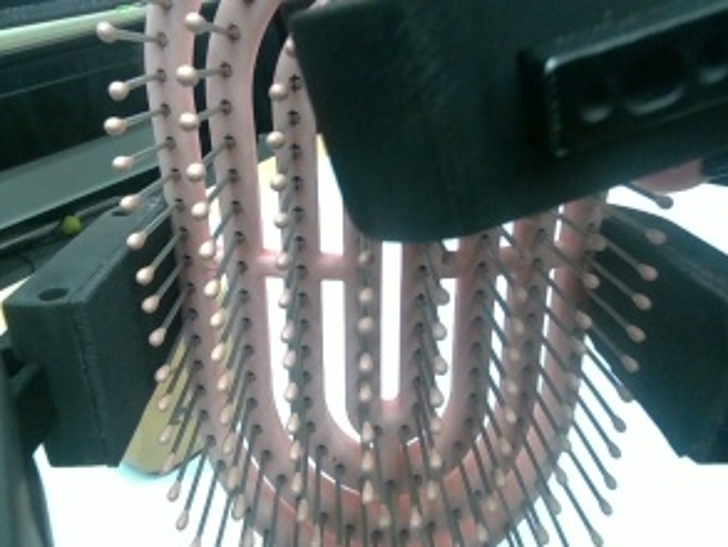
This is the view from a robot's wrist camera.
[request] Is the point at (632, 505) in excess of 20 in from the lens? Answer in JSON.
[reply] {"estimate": false}
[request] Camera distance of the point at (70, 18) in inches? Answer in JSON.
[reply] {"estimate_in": 49.3}
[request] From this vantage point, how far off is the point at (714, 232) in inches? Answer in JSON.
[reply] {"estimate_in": 15.9}
